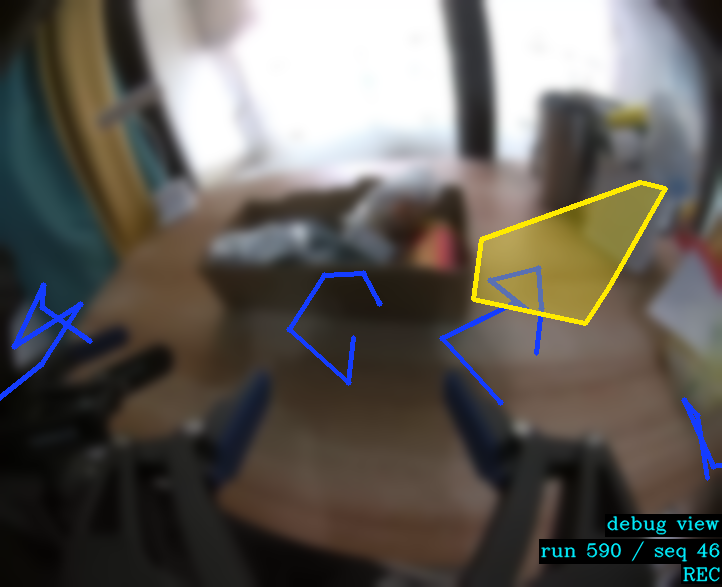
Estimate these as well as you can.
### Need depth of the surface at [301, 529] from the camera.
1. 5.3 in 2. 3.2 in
1

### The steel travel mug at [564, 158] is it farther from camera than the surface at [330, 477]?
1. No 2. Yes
2

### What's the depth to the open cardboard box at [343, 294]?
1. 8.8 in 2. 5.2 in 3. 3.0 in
1

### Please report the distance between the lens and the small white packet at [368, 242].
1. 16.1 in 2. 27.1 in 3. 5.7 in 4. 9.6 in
4

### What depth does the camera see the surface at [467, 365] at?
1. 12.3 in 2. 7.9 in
2

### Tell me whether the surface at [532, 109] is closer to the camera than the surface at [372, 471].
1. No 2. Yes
1

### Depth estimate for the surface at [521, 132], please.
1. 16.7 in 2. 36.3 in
1

